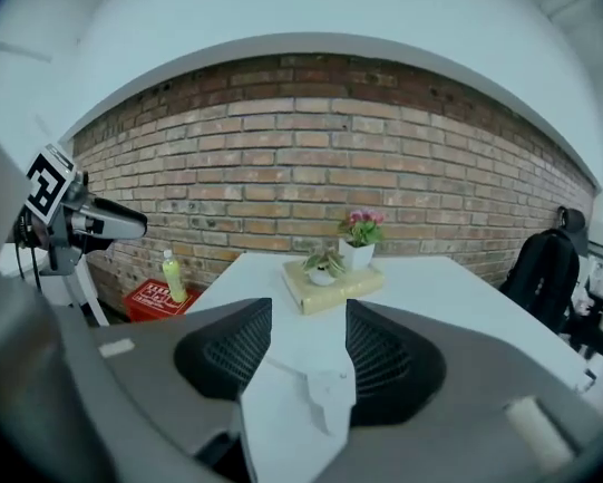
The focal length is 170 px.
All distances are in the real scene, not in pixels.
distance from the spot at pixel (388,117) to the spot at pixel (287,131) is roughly 34.1 cm
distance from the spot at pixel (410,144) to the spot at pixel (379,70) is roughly 28.2 cm
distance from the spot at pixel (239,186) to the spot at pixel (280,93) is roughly 34.8 cm
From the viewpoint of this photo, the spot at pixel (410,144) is 44.0 cm away.
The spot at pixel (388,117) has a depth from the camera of 41.9 cm.
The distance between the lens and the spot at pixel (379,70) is 36.0 cm.
